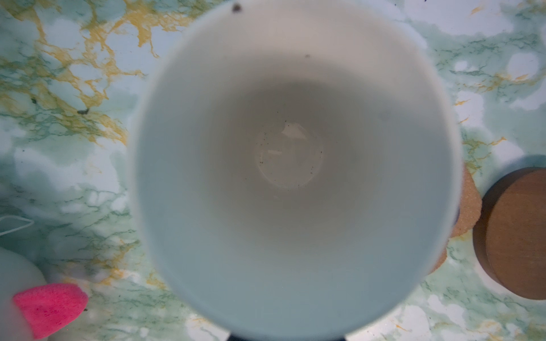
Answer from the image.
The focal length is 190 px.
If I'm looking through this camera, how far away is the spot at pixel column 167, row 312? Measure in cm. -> Around 17.4 cm.
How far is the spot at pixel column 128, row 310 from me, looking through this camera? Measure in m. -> Around 0.171 m.
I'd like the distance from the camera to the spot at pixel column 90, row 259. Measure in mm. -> Around 166 mm.
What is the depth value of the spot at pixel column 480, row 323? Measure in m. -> Around 0.184 m.
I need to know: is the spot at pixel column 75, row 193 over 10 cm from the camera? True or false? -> True.
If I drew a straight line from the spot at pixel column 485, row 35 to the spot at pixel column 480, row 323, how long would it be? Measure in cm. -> Around 25.2 cm.
